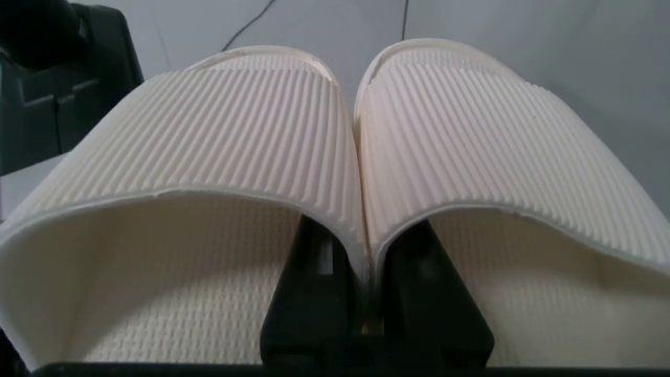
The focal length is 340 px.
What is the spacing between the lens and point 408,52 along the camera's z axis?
16.7 centimetres

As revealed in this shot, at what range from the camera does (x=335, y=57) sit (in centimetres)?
86.9

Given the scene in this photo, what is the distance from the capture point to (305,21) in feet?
2.997

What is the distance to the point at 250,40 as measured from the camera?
36.44 inches

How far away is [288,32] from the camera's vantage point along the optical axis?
2.983ft

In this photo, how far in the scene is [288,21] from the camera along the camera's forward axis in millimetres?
924

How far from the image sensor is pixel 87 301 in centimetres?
11.0
